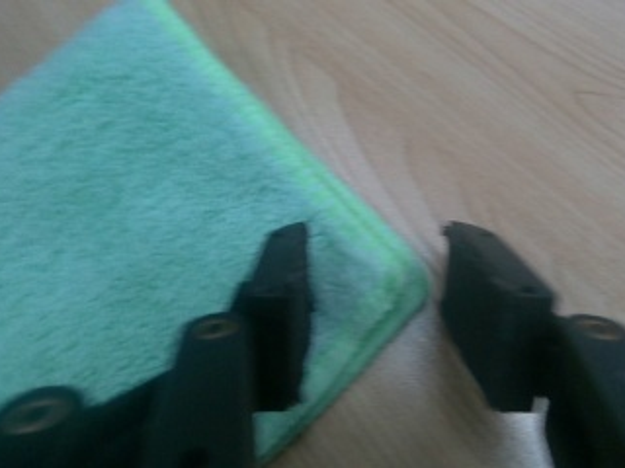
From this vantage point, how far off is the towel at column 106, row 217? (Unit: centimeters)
10.7 centimeters
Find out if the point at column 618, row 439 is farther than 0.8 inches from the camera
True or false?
true
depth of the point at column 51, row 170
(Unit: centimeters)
11.8 centimeters
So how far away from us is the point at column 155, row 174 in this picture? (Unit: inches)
4.5 inches
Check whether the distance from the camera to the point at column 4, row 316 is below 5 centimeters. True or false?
false
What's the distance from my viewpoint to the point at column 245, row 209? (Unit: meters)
0.107 meters
